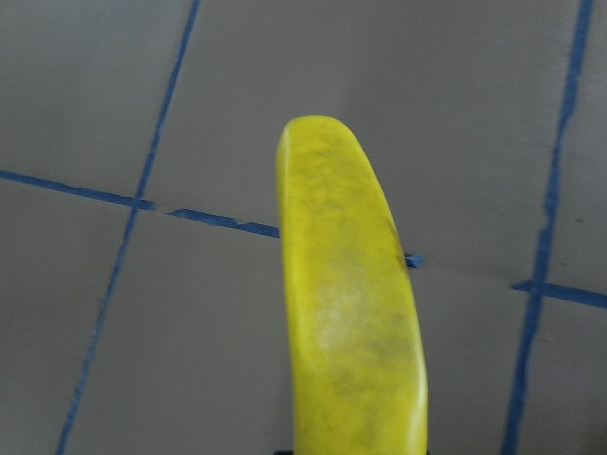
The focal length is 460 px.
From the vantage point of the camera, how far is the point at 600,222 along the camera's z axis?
1.144ft

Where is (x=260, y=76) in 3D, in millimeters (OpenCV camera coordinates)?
(-45, -158, 485)

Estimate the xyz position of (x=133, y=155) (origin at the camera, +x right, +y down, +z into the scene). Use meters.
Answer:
(-0.191, -0.081, 0.521)

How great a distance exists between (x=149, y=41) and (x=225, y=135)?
17.4 cm

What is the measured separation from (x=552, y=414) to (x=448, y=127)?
0.24 m

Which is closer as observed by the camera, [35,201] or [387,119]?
[387,119]

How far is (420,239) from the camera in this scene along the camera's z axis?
392 millimetres

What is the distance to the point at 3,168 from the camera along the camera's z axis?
0.59 m

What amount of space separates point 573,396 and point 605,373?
28 mm

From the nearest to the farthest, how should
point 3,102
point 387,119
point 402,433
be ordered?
point 402,433 → point 387,119 → point 3,102

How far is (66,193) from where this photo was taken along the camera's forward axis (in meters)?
0.54

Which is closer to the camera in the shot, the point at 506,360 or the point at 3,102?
the point at 506,360

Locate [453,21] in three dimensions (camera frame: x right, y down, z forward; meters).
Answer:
(0.138, -0.190, 0.424)

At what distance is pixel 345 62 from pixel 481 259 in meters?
0.23

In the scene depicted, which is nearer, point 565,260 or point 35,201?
point 565,260

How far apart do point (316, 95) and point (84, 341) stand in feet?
1.15

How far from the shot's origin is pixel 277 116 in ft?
1.53

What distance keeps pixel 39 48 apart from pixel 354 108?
456mm

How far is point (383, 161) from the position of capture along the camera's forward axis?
1.372ft

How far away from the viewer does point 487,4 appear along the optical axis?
1.366 feet

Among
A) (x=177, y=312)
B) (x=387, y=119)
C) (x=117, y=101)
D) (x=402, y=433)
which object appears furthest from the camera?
(x=117, y=101)

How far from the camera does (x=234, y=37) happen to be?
50.8 cm

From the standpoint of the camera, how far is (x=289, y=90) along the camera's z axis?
469 millimetres
